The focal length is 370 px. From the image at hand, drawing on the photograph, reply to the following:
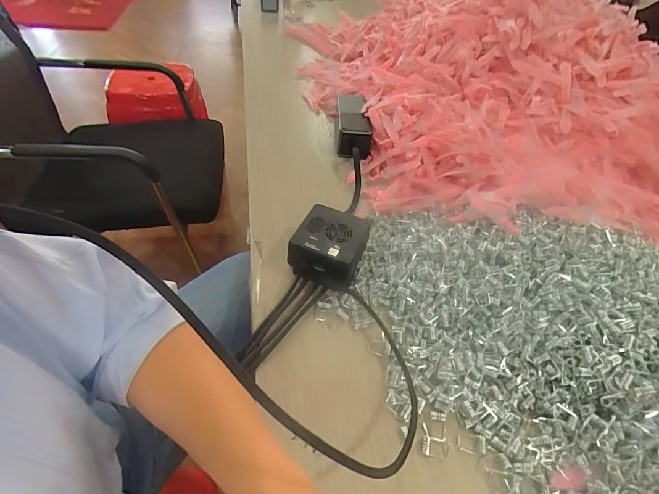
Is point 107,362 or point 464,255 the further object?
point 464,255

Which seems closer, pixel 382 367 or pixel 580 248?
pixel 382 367

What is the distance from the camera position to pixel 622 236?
0.417m

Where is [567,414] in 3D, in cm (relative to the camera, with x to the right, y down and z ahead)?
(20.8, 14.7, 32.0)

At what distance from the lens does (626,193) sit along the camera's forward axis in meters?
0.496

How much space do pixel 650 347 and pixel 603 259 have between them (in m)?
0.096

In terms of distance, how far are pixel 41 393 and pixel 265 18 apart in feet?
3.901

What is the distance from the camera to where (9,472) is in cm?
18.5

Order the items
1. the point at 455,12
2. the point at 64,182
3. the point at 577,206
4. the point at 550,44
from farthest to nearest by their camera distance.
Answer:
the point at 64,182, the point at 455,12, the point at 550,44, the point at 577,206

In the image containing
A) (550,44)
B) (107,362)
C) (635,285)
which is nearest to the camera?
(107,362)

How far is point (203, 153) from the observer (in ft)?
3.885

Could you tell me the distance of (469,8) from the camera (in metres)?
0.791

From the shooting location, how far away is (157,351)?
265 mm

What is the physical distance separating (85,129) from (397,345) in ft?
4.409

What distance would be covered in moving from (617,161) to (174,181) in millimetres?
1122

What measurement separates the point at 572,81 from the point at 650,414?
20.41 inches

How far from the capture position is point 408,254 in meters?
0.434

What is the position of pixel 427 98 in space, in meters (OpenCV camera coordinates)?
(0.166, -0.252, 0.624)

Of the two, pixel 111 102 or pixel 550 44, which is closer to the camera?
pixel 550 44

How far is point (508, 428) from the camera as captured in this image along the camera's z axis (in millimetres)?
316

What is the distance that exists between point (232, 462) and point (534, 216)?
1.371 feet

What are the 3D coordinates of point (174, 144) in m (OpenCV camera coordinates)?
(-0.504, -0.335, 1.201)

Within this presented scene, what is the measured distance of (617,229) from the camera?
0.423m
